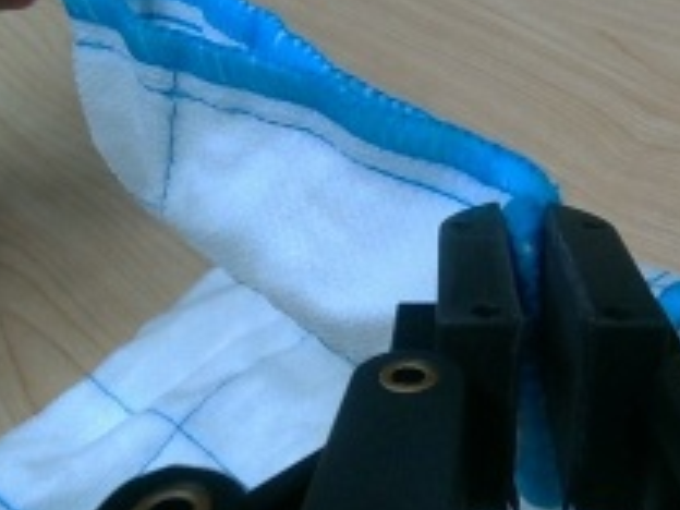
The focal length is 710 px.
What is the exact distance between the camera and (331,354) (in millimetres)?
199

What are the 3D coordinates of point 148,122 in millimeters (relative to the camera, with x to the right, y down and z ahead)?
(-31, -22, 125)

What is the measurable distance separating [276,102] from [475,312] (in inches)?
2.24

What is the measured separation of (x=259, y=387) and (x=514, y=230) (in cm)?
11.9

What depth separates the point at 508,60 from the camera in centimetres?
27.0

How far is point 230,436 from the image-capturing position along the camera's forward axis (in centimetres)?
18.9

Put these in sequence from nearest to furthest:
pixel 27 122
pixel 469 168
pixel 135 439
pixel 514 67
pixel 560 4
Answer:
1. pixel 469 168
2. pixel 135 439
3. pixel 514 67
4. pixel 560 4
5. pixel 27 122

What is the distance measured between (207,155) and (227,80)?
1.3 cm

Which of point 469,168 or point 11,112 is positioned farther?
point 11,112

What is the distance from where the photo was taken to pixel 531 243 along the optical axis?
94mm

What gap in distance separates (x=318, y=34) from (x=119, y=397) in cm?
18.0

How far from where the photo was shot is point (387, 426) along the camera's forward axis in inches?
2.42

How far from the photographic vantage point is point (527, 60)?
0.267 metres

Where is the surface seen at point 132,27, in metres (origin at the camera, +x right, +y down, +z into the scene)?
(-0.033, -0.037, 0.120)

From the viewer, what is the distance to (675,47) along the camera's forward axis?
0.829ft

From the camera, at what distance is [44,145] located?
302mm

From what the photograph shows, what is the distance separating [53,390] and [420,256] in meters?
0.152

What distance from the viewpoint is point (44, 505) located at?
0.185 m

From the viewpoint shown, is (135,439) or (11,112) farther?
(11,112)

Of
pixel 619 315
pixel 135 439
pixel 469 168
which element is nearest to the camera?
pixel 619 315

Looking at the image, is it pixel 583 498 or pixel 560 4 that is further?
pixel 560 4

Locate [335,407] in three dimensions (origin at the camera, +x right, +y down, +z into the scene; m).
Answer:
(0.000, 0.039, 0.187)

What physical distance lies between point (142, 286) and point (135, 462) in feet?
0.209
